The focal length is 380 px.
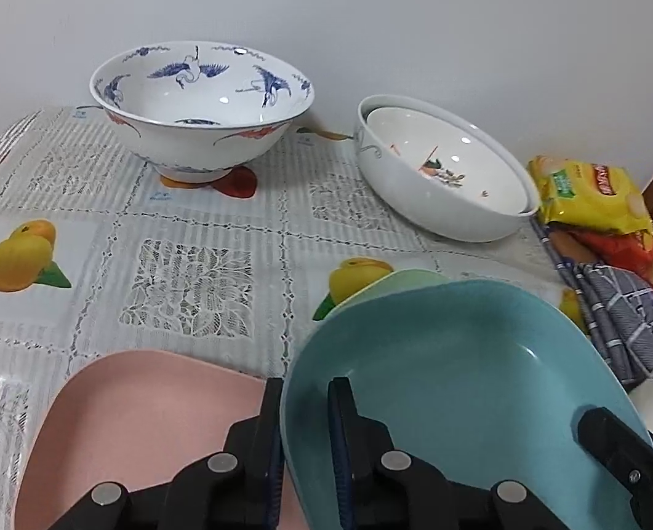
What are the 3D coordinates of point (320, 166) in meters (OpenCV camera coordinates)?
(-0.005, -0.098, 0.369)

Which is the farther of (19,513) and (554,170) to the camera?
(554,170)

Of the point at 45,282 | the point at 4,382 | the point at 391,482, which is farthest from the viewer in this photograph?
the point at 45,282

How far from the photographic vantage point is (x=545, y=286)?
1.138ft

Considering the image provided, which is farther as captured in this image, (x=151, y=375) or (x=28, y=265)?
(x=28, y=265)

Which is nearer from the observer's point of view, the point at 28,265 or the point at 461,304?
the point at 461,304

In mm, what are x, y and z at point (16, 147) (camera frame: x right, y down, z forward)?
(-299, -124, 265)

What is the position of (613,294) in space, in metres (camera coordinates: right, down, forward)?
(0.299, 0.024, 0.311)

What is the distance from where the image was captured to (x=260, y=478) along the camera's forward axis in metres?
0.072

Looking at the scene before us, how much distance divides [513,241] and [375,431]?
36.7 cm

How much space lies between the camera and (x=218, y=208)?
0.285m

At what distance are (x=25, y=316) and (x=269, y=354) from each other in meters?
0.157

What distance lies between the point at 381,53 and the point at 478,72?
0.123 meters

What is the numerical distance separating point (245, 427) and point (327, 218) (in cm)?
23.7

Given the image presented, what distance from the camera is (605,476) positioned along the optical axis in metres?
0.112

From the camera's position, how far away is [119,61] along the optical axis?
0.853ft

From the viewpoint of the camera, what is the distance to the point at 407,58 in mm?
371

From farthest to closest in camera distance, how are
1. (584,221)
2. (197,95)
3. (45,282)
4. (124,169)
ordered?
1. (584,221)
2. (197,95)
3. (124,169)
4. (45,282)

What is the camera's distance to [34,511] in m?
0.102

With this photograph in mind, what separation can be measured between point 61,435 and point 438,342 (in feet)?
0.592

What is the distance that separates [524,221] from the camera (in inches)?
12.02

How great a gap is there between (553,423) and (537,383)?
0.021 m

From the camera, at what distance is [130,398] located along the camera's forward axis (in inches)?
6.37
